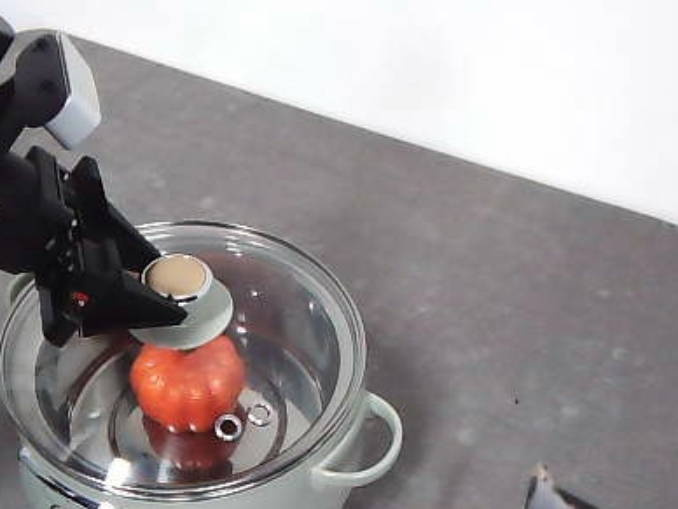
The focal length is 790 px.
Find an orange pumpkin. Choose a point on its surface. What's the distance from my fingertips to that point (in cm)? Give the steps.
Where the fingertips would meet: pixel (252, 497), depth ≈ 13.4 cm
Orange pumpkin: pixel (182, 387), depth ≈ 53.7 cm
Forward = object depth − fingertip depth = 53.7 − 13.4 = 40.3 cm
Right of the fingertips ≈ -4.8 cm
Down from the fingertips ≈ 0.3 cm
Straight-line distance = √(forward² + right² + down²) = √(40.3² + (-4.8)² + 0.3²) = 40.6 cm
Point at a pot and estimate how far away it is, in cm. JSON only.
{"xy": [159, 506], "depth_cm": 45.1}
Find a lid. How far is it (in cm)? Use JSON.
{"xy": [296, 331], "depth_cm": 58.7}
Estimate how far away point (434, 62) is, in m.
0.813
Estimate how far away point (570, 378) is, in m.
0.668
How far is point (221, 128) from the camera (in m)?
0.915
